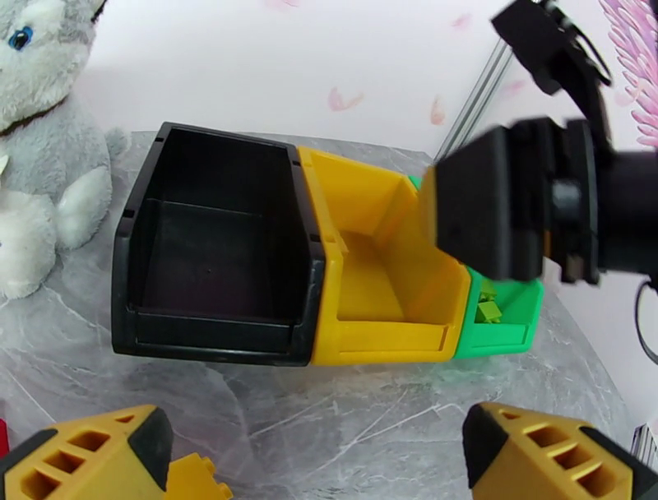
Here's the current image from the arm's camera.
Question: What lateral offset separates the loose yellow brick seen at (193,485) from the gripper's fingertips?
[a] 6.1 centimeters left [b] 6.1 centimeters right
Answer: [a]

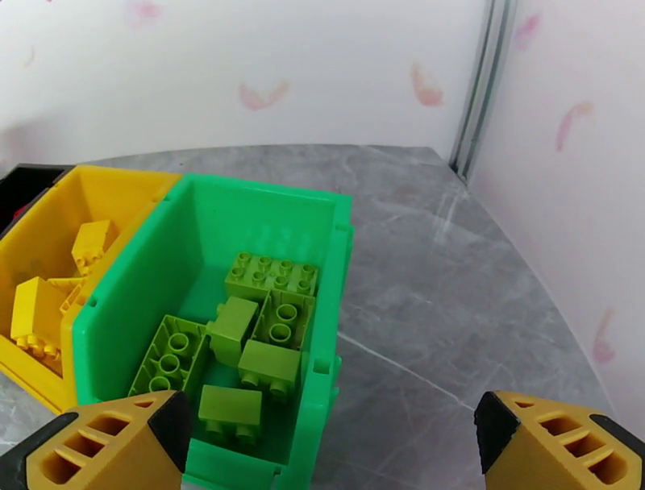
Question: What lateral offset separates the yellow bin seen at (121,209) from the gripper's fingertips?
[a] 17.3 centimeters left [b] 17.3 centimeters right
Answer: [a]

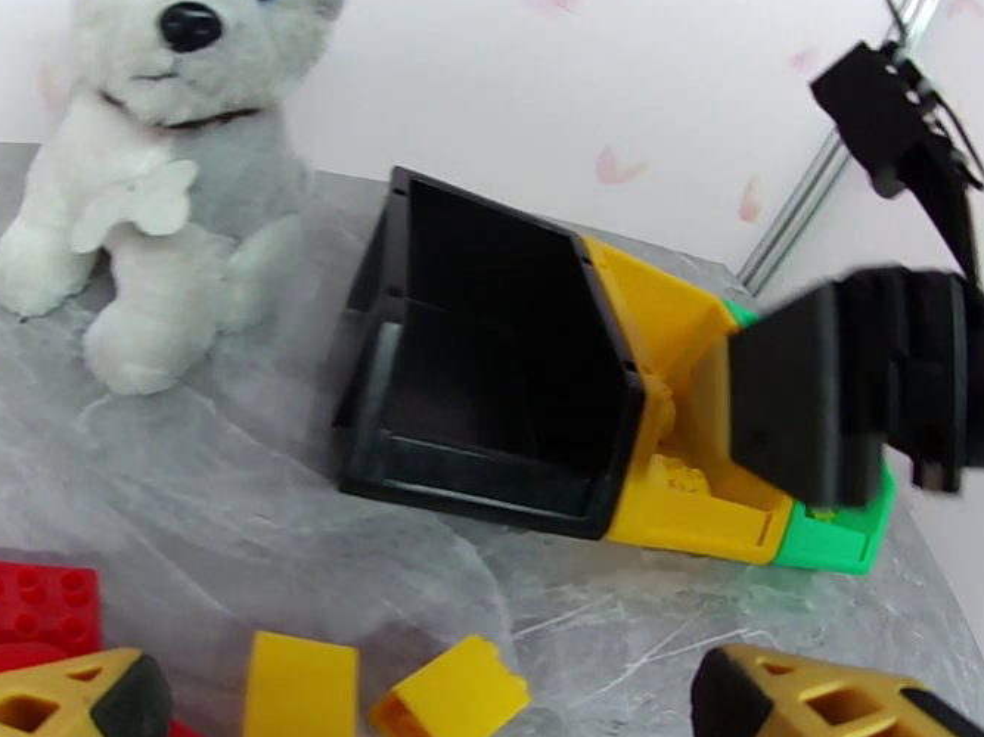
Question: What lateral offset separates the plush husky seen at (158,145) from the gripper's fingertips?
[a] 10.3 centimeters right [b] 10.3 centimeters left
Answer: [b]

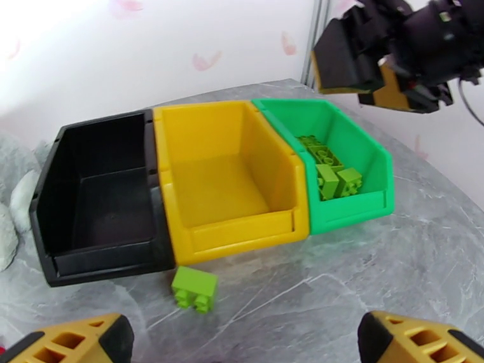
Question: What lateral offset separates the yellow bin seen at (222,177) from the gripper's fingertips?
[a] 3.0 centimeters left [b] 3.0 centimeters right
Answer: [a]

